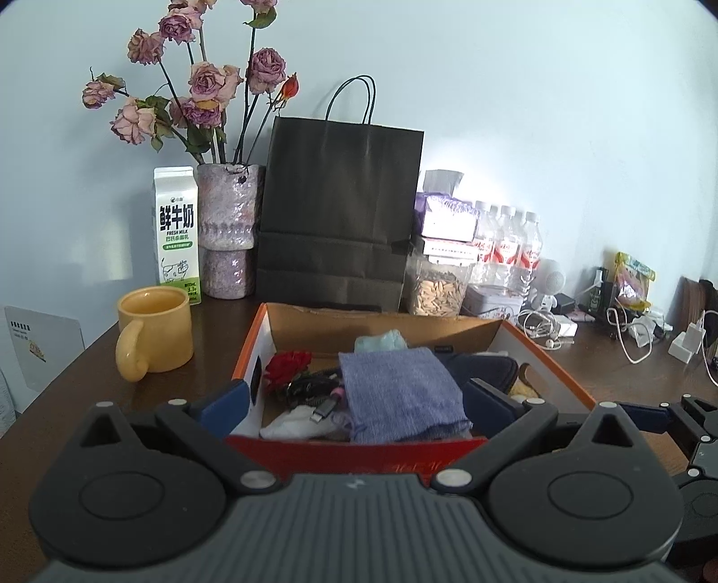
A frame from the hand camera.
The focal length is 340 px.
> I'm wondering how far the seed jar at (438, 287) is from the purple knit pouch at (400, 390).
35.3 cm
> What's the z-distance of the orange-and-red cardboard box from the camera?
34.9 cm
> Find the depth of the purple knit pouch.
26.5 cm
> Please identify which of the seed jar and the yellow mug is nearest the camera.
the yellow mug
